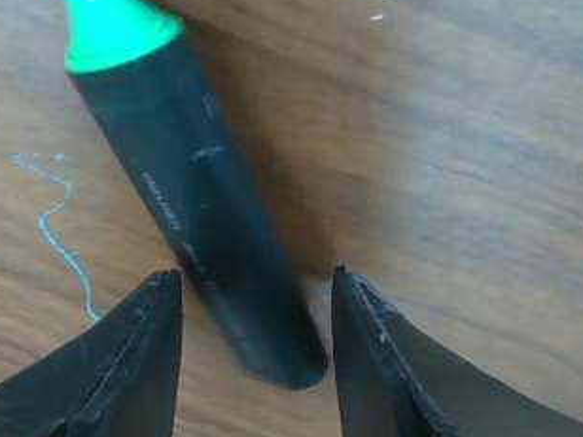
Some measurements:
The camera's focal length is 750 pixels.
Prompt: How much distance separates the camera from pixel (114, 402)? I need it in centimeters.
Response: 8

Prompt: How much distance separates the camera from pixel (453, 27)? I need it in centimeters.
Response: 13

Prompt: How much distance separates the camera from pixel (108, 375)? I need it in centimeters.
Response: 9

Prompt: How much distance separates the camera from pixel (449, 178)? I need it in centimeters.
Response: 15

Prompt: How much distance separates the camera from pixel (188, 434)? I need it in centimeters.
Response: 18

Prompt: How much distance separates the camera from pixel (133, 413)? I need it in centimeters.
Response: 9

